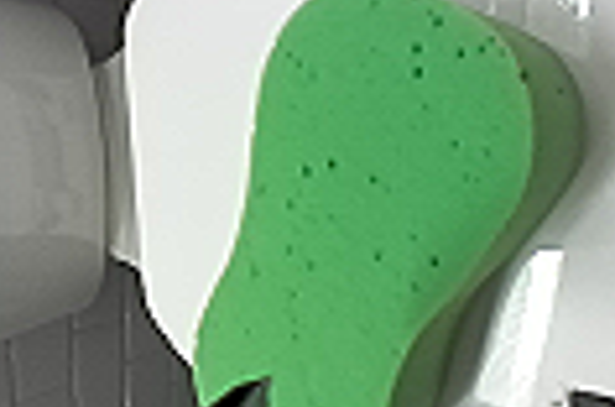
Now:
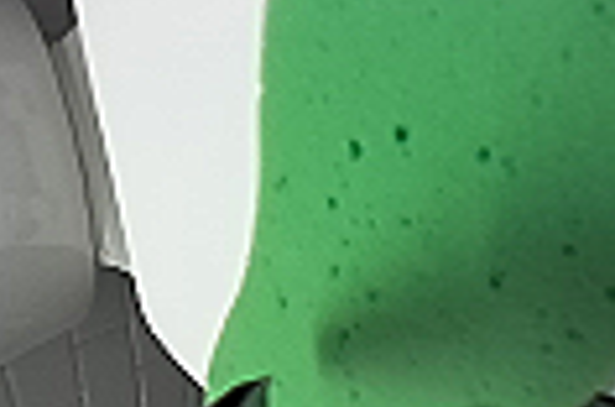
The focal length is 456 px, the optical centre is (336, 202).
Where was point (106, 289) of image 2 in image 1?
[111, 283]
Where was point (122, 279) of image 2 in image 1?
[128, 273]
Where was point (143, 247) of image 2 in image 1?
[149, 245]
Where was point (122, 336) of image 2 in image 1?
[116, 329]
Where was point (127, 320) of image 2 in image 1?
[123, 315]
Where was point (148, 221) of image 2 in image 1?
[156, 223]
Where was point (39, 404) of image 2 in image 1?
[33, 383]
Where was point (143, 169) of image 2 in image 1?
[158, 179]
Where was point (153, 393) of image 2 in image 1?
[138, 388]
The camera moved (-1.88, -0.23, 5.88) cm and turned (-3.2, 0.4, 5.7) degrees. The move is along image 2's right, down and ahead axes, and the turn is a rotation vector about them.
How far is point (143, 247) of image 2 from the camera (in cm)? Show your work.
Match in image 1: (149, 245)
Lens distortion: small
Without the rotation = (149, 245) rotated by (3.2, -0.4, -5.7) degrees = (150, 238)
Parallax in y = 238 - 247 = -9 px, too small to triangulate
Estimated depth ≈ 34.1 cm
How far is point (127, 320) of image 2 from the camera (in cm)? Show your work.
Match in image 1: (123, 315)
Lens distortion: small
Without the rotation = (123, 315) rotated by (3.2, -0.4, -5.7) degrees = (133, 309)
Parallax in y = 309 - 320 = -11 px
Pixels from centre = 309 - 202 = 107 px
Depth = (focal length · move down - pixels from centre · move ahead) / parallax = (456 · (-0.23) - 107 · 5.88) / (-11) = (-104.88 - 629.16) / (-11) = -734.04 / (-11) = 66.7 cm
